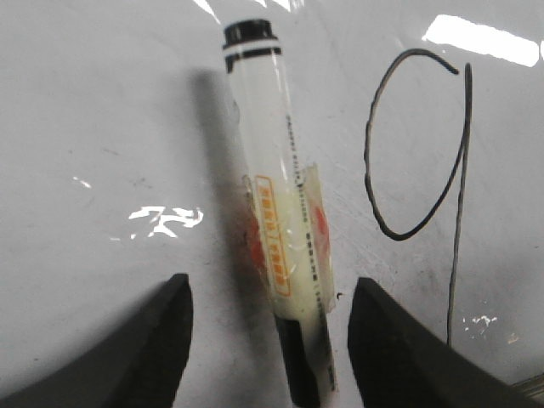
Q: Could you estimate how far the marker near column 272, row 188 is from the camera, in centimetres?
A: 11 cm.
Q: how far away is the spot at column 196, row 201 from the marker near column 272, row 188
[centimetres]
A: 3 cm.
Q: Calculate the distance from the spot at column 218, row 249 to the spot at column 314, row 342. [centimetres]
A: 4 cm.
